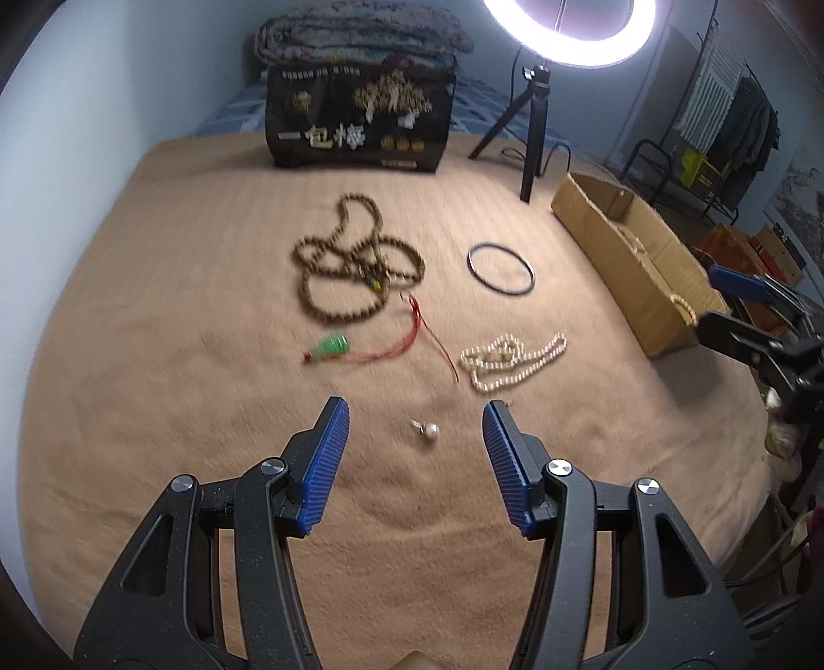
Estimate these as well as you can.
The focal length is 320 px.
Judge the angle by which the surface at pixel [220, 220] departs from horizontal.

roughly 0°

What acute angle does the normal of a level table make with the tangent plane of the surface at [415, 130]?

roughly 17°

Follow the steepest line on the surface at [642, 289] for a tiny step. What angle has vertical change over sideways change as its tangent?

roughly 78°

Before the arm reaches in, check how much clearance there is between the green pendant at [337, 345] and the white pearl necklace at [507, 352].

roughly 8.1 cm

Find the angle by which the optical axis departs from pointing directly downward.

roughly 35°

